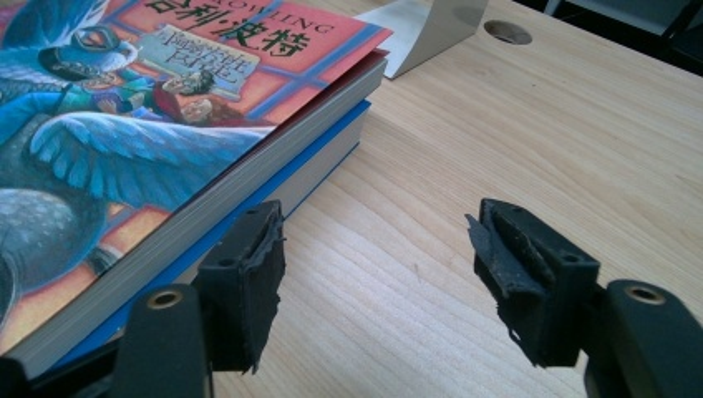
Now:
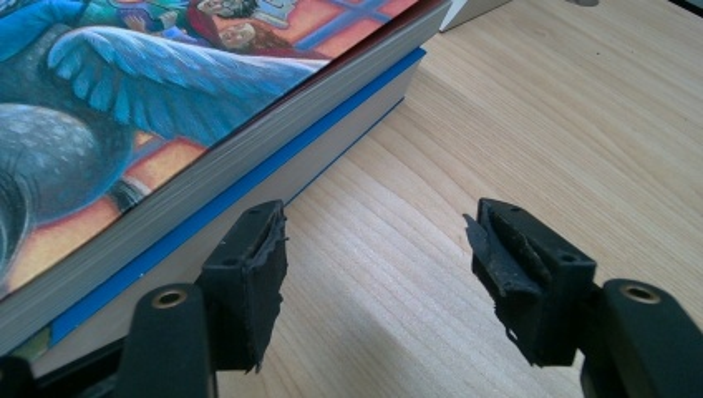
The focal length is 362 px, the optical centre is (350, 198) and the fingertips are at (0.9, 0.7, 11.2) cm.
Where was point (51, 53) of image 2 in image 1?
[33, 141]
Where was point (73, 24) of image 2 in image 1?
[53, 112]
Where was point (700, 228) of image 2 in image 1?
[633, 234]
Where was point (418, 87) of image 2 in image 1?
[371, 131]
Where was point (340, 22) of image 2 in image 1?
[285, 91]
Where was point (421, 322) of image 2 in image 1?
[383, 348]
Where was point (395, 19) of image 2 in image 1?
[333, 84]
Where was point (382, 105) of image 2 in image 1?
[336, 152]
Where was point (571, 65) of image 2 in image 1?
[510, 98]
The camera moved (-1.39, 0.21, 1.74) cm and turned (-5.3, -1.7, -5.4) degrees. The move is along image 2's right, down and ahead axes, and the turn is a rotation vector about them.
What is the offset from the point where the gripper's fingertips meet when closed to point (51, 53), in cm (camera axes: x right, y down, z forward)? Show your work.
In image 1: (33, 141)
Lens distortion: small
Without the rotation = (33, 141) rotated by (5.3, 1.7, 5.4) degrees = (53, 79)
Shift in y = 79 - 53 = 26 px
Pixels from centre = 79 - 198 = -119 px
Depth = (focal length * move down - pixels from centre * move ahead) / shift = (362 * 0.21 - (-119) * 1.74) / 26 = (76.02 - (-207.06)) / 26 = 283.08 / 26 = 10.9 cm
Right of the camera = (x - centre x) * depth / focal length = (51 - 350) * 10.9 / 362 = -9.0 cm
Down from the camera = (y - centre y) * depth / focal length = (53 - 198) * 10.9 / 362 = -4.4 cm
Offset = (right, down, depth) - fingertips = (-9.0, -4.4, 10.9) - (0.9, 0.7, 11.2) = (-9.9, -5.1, -0.3) cm
Is that point where the fingertips would close? no
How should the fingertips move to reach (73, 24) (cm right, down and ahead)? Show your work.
In image 1: (53, 112)
Lens distortion: small
Without the rotation = (53, 112) rotated by (5.3, 1.7, 5.4) degrees = (73, 51)
Shift in y = 51 - 24 = 27 px
Pixels from centre = 51 - 198 = -147 px
Depth = (focal length * move down - pixels from centre * move ahead) / shift = (362 * 0.21 - (-147) * 1.74) / 27 = (76.02 - (-255.78)) / 27 = 331.8 / 27 = 12.3 cm
Right of the camera = (x - centre x) * depth / focal length = (73 - 350) * 12.3 / 362 = -9.4 cm
Down from the camera = (y - centre y) * depth / focal length = (24 - 198) * 12.3 / 362 = -5.9 cm
Offset = (right, down, depth) - fingertips = (-9.4, -5.9, 12.3) - (0.9, 0.7, 11.2) = (-10.3, -6.6, 1.1) cm
Is that point where the fingertips would close? no
